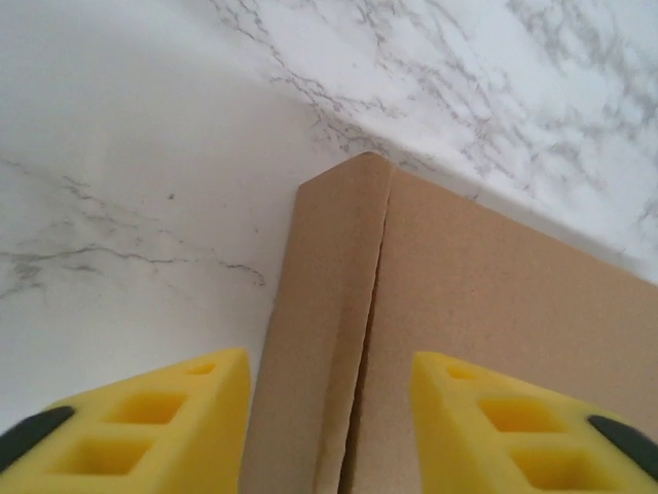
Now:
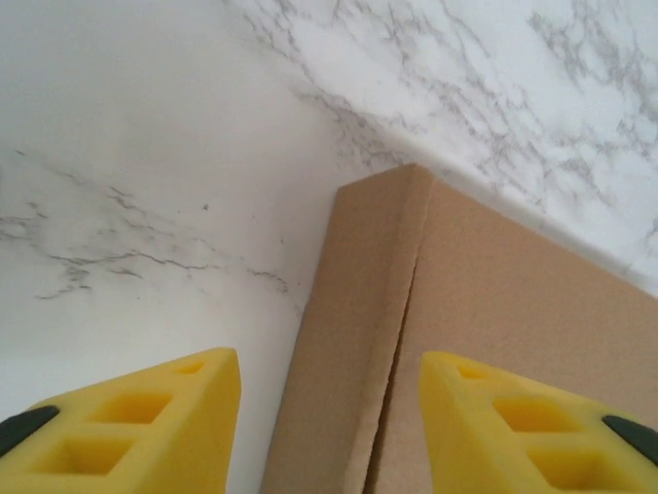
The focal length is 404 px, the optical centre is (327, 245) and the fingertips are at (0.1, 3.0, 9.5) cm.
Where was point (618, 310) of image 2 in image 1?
[612, 298]
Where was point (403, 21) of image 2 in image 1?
[376, 2]
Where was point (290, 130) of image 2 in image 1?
[260, 114]
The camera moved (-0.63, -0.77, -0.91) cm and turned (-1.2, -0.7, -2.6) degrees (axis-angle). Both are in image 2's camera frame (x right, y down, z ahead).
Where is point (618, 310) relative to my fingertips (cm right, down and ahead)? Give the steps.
In image 1: (612, 298)
Lens distortion: small
Without the rotation = (612, 298) rotated by (1.2, 0.7, 2.6) degrees = (616, 303)
Shift in y = 303 - 310 = -7 px, too small to triangulate
Depth: about 19.0 cm
Right of the camera: about 13.9 cm
Down from the camera: about 3.1 cm
From the fingertips = (right, down, depth) - fingertips = (13.9, 3.1, 19.0) - (0.1, 3.0, 9.5) = (13.8, 0.1, 9.5) cm
If I closed now, would that point be between the fingertips? no
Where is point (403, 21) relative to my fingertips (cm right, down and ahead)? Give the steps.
In image 1: (376, 2)
Lens distortion: small
Without the rotation = (376, 2) rotated by (1.2, 0.7, 2.6) degrees = (393, -7)
Shift in y = -7 - 21 = -28 px
Pixels from centre = -7 - 245 = -252 px
Depth = (focal length * move down - pixels from centre * move ahead) / shift = (404 * (-0.77) - (-252) * (-0.91)) / (-28) = (-311.08 - 229.32) / (-28) = -540.4 / (-28) = 19.3 cm
Right of the camera = (x - centre x) * depth / focal length = (403 - 327) * 19.3 / 404 = 3.6 cm
Down from the camera = (y - centre y) * depth / focal length = (21 - 245) * 19.3 / 404 = -10.7 cm
From the fingertips = (right, down, depth) - fingertips = (3.6, -10.7, 19.3) - (0.1, 3.0, 9.5) = (3.5, -13.7, 9.8) cm
If I closed now, would that point be between the fingertips? no
